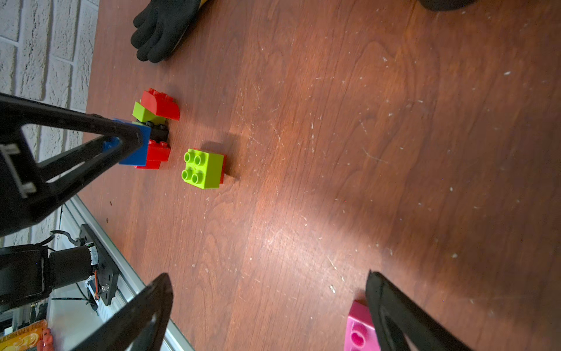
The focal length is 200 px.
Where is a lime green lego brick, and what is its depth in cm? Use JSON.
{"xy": [201, 173], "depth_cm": 18.4}
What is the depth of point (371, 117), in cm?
14.1
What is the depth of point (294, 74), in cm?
17.4
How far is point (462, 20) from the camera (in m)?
0.12
